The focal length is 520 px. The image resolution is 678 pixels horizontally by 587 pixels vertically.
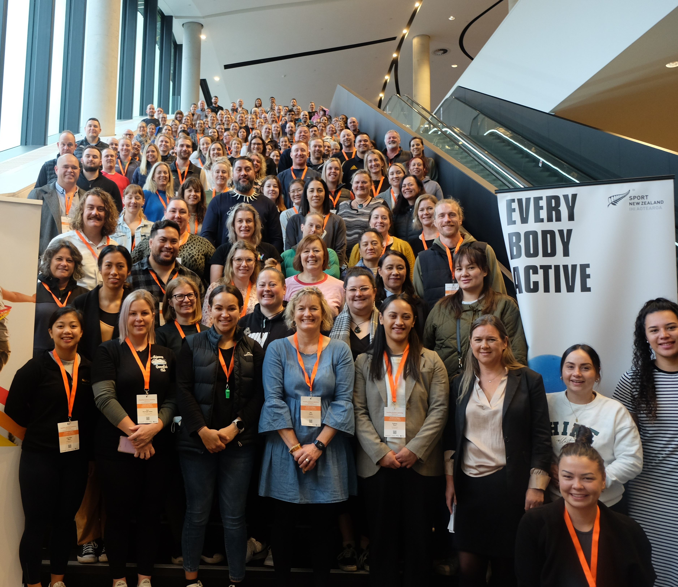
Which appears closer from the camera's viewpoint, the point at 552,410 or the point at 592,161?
the point at 552,410

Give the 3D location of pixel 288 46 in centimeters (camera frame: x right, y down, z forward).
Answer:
(-199, -980, 2052)

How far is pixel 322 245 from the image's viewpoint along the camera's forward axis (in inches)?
141

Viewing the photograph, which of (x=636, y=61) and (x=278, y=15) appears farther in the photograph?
(x=278, y=15)

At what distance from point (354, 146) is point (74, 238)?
4731 mm

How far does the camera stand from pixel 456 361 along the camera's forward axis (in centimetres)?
288

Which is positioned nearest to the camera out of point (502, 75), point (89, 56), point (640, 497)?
point (640, 497)

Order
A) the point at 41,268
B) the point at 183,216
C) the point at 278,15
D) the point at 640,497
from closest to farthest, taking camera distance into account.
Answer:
the point at 640,497 → the point at 41,268 → the point at 183,216 → the point at 278,15

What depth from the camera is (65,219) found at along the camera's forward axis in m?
4.46

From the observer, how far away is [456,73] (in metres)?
21.9

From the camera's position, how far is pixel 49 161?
18.1 feet

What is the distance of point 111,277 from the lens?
3.09 meters

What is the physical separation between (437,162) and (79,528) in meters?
5.30

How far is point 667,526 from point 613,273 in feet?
4.09

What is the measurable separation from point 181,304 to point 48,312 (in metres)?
0.79

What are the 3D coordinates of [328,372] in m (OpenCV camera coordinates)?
(-0.05, 0.40, 2.62)

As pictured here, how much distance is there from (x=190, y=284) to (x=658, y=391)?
8.32 ft

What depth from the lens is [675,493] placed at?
236 cm

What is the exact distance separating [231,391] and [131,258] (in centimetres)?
133

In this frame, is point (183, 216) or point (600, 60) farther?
point (600, 60)

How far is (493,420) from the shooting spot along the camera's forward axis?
2.39 metres

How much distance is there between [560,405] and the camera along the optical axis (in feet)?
8.20

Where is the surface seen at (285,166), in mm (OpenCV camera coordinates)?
(-748, -1765, 7215)
